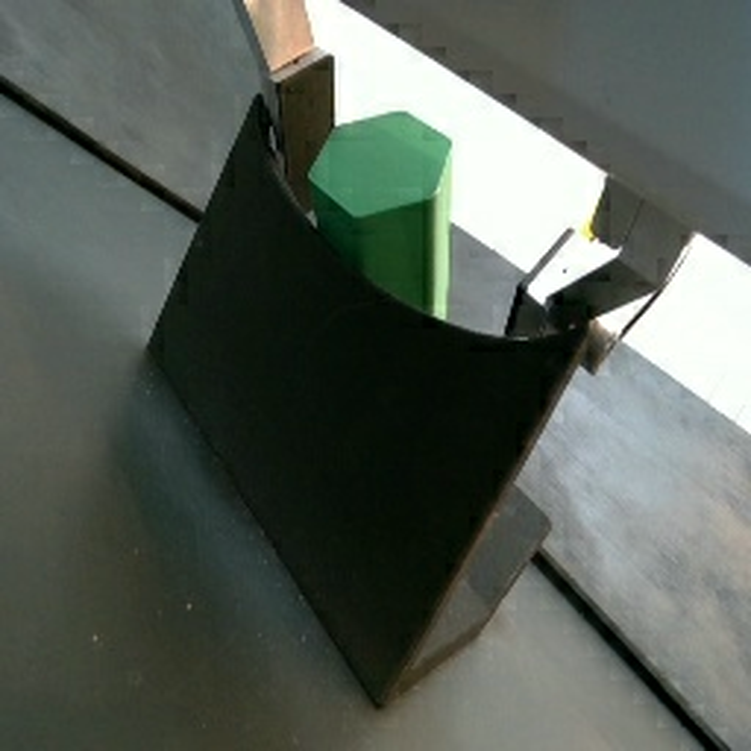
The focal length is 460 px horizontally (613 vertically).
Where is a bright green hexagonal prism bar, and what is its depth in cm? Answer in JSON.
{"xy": [379, 186], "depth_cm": 12.1}
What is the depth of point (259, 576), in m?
0.107
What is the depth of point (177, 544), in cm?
9.6
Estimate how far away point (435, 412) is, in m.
0.103
